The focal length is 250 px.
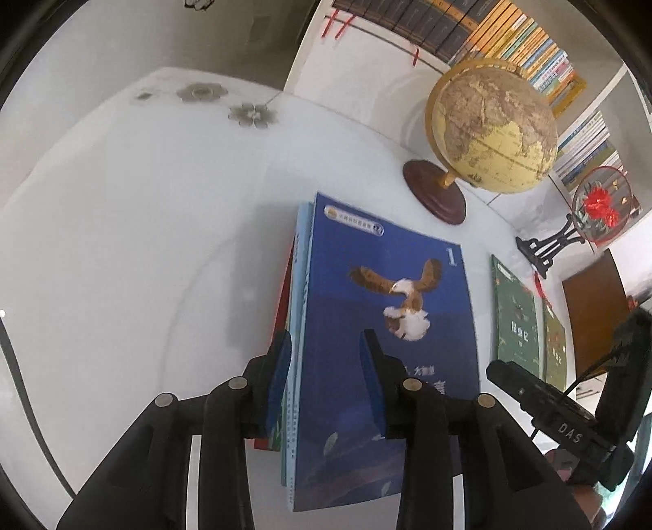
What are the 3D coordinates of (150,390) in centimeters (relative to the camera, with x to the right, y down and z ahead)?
(-12.4, 8.5, 13.3)

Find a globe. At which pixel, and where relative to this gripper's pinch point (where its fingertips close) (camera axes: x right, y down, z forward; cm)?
(493,126), offset (19.1, -19.8, 6.7)

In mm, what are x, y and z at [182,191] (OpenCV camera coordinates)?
(-141, -80, 213)

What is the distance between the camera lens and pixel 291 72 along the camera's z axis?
335 mm

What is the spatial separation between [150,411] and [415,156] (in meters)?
0.514

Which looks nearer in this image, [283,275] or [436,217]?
[283,275]

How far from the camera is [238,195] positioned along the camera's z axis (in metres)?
0.236

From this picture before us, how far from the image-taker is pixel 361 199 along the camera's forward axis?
30.1cm

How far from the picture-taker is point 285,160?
0.284 m

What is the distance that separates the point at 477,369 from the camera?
0.597ft

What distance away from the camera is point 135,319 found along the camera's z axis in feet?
0.493

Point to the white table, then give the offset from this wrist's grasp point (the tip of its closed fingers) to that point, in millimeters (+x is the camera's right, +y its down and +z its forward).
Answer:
(122, 244), offset (-177, -59, 37)

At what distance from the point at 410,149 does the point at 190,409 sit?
50.7cm

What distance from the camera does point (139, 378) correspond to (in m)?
0.133

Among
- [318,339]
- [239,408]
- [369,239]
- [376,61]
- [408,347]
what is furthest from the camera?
[376,61]

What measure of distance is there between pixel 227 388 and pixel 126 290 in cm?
15.0

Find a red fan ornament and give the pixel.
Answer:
[599,208]

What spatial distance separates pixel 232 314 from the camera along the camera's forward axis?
0.184 m

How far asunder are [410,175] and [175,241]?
342mm
